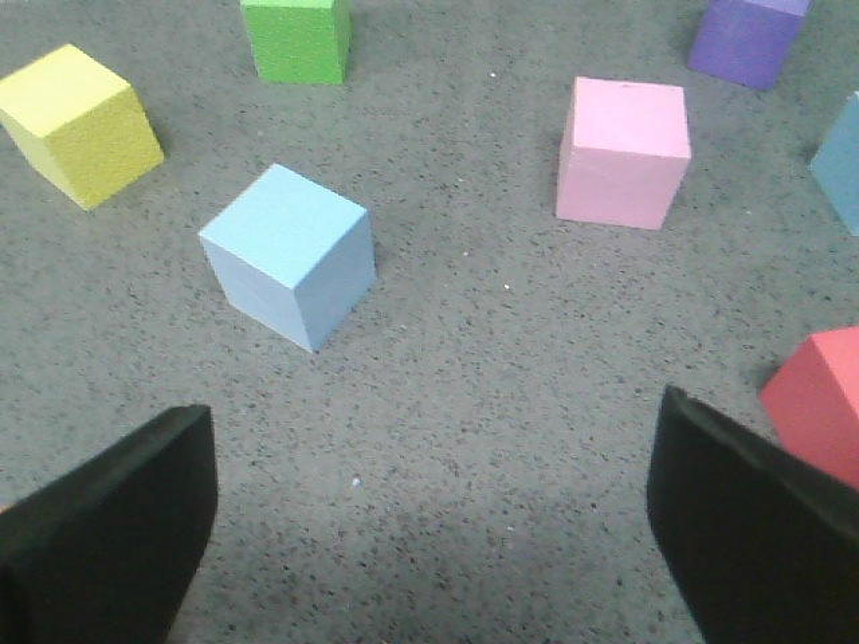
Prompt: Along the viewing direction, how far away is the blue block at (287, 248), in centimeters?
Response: Approximately 31.5 cm.

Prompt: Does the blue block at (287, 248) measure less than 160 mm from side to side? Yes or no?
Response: yes

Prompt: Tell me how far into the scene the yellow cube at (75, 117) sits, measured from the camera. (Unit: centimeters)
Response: Depth: 37.0 cm.

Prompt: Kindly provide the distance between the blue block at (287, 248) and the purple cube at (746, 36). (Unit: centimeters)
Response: About 35.0 cm apart.

